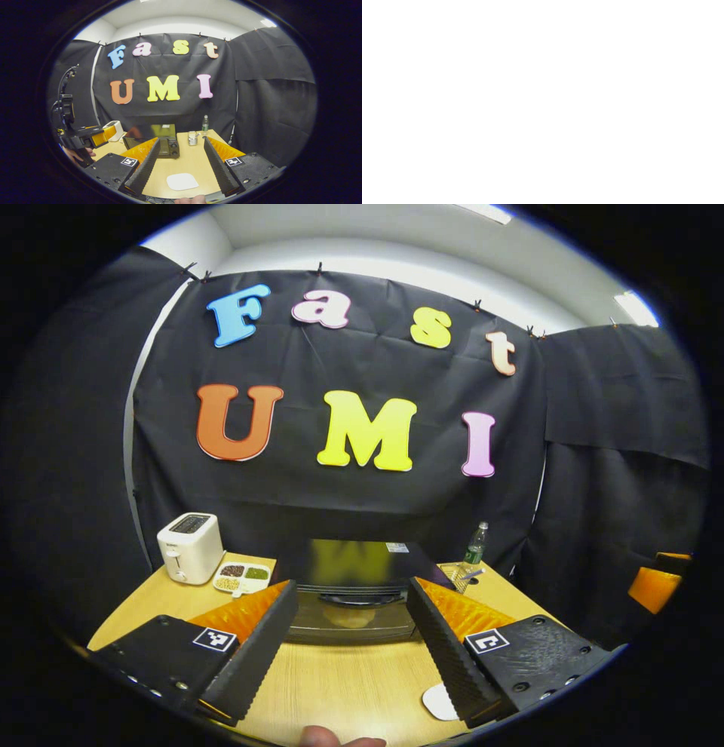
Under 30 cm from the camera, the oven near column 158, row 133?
No
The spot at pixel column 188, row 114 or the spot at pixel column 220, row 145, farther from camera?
The spot at pixel column 188, row 114
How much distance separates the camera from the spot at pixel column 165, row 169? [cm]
Approximately 38.0 cm
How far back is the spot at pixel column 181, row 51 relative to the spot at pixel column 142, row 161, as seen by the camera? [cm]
Approximately 86.5 cm
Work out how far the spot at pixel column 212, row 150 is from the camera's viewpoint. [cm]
Approximately 9.8 cm
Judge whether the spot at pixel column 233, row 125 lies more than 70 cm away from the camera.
Yes
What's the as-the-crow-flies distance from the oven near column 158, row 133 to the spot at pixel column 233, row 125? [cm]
Approximately 104.3 cm
